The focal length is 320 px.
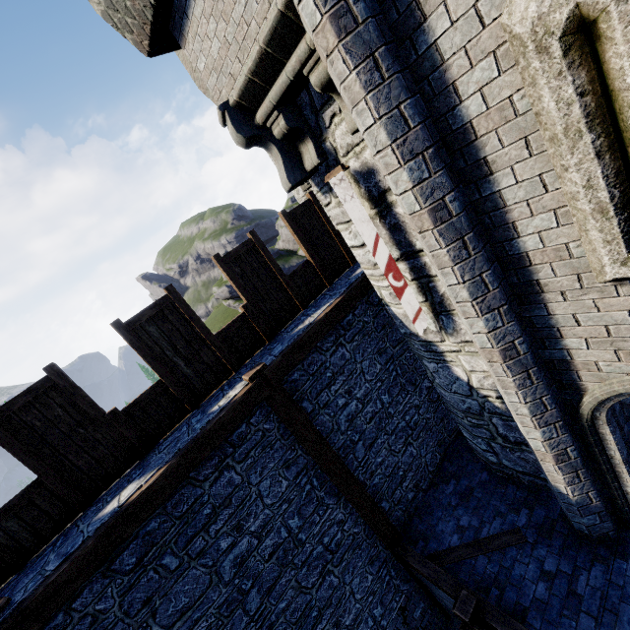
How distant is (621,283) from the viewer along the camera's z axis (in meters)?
3.07

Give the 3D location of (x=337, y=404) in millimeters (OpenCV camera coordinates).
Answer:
(441, 1773, 6270)

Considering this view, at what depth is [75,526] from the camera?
4527 mm

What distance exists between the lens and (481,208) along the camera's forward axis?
3.49 metres

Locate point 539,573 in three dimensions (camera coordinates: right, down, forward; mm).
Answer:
(3671, 4217, 5141)

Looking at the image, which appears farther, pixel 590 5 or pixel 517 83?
pixel 517 83

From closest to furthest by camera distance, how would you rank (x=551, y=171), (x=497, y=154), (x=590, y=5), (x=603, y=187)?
1. (x=590, y=5)
2. (x=603, y=187)
3. (x=551, y=171)
4. (x=497, y=154)

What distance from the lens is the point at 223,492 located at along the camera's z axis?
498 cm

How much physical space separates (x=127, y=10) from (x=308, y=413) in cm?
645

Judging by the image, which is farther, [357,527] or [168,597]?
[357,527]

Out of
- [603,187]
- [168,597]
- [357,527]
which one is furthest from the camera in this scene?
[357,527]

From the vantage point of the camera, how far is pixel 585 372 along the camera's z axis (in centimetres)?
391

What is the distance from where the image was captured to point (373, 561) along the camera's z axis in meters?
6.46

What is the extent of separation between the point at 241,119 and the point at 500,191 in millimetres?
3468

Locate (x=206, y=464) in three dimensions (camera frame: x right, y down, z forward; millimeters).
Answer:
(-1683, 2308, 4875)

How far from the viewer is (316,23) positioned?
2895 mm

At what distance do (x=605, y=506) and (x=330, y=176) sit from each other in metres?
6.43

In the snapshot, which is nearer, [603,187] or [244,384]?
[603,187]

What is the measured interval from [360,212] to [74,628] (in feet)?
21.2

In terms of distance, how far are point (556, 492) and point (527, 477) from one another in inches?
56.6

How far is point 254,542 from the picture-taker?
5184mm

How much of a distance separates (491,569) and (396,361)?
13.1 feet

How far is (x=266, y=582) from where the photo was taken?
5238 millimetres
